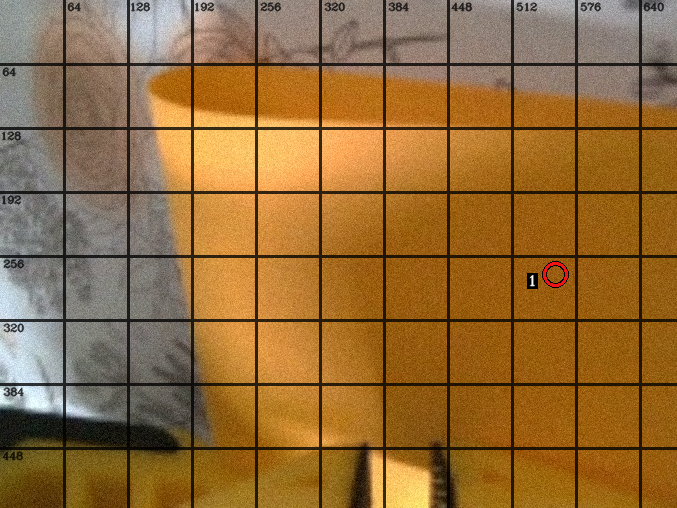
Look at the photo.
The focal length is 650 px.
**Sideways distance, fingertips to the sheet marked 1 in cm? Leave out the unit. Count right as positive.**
+1.8

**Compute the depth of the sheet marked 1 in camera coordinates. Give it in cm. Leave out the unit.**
7.5

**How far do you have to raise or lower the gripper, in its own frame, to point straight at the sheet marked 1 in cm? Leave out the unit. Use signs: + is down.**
-3.5

